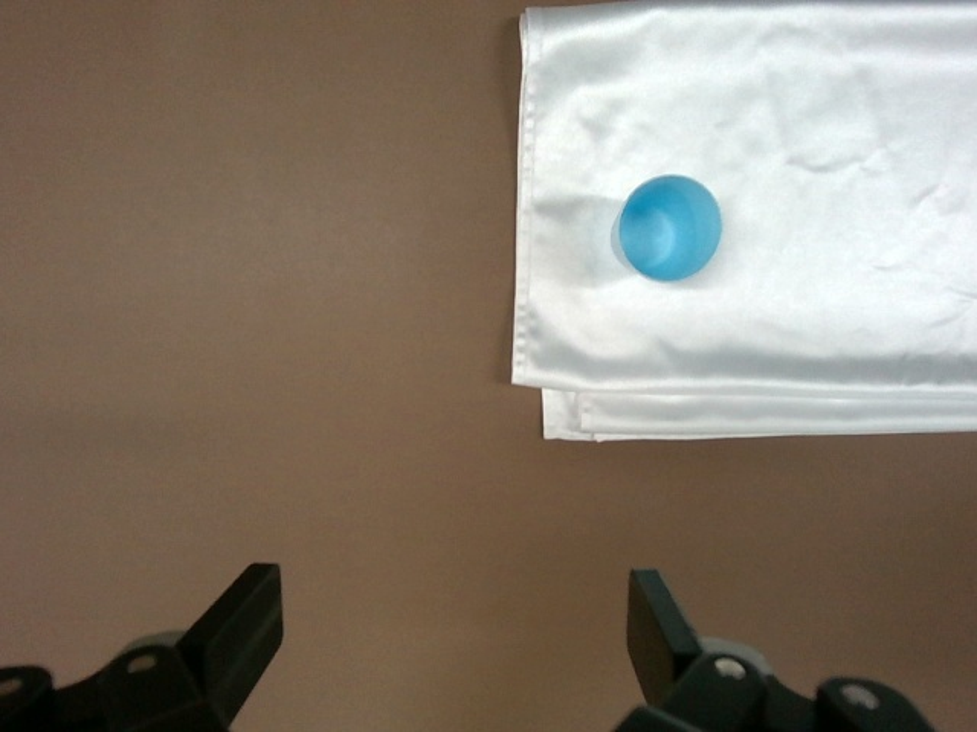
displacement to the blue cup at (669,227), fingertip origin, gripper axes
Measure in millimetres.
159 millimeters right; 154 millimeters up; 350 millimeters forward.

